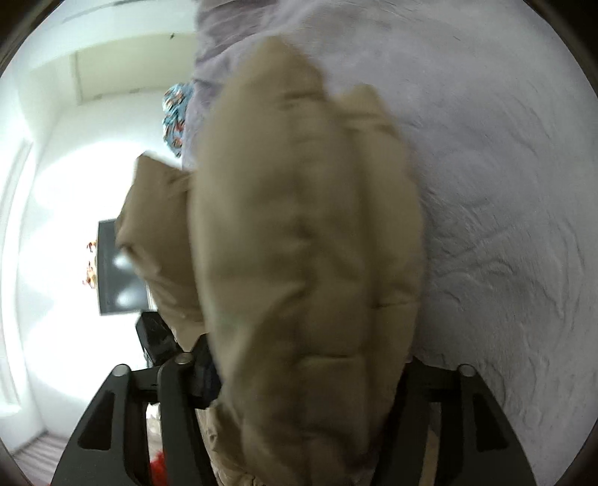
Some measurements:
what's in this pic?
A wrist camera view of black gripper fingers at a crumpled tan fabric item, with a rumpled grey cover behind it and a bright room to the left.

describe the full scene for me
A bunched-up tan or khaki cloth item, possibly a garment, is in front of the camera between the black gripper fingers. Behind it is a wrinkled grey fabric surface, like a bedspread. Off to the left there's a bright room with white walls, a dark screen-like rectangle and a small patterned item.

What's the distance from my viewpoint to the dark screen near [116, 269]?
Its depth is about 128.2 centimeters.

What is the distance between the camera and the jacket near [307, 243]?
Around 6.2 centimeters.

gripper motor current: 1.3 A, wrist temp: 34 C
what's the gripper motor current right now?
The gripper motor current is 1.3 A.

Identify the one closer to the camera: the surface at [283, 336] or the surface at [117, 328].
The surface at [283, 336] is nearer the lens.

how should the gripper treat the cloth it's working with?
Grip firmly, move slowly, avoid snagging

